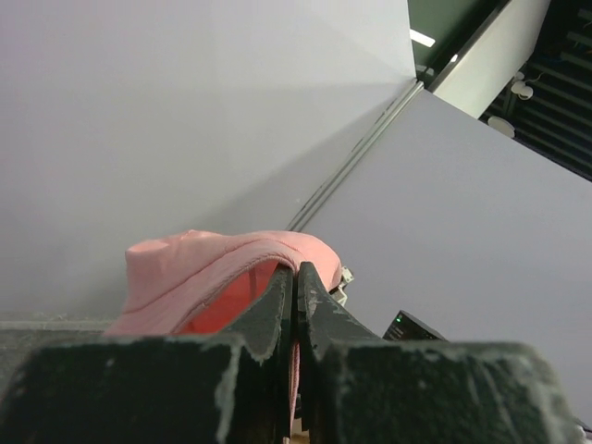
(1) Say the depth of pixel (x=182, y=130). Answer in centimeters.
Solution: 56.6
(2) Could you estimate how far pixel (x=542, y=51) is from the camera? Answer in centimeters.
Solution: 210.5
(3) How far from the camera would you say pixel (x=136, y=91) is? Answer in centimeters.
Solution: 47.7
(4) how far away is pixel (x=317, y=219) from pixel (x=136, y=91)
Answer in centimeters.
Solution: 65.3
(5) Checking: how far is pixel (x=317, y=219) from my camera right now? Answer in centimeters.
Solution: 104.8
(6) Which sits in front relative to the camera, pixel (x=368, y=30) or pixel (x=152, y=328)?
Solution: pixel (x=152, y=328)
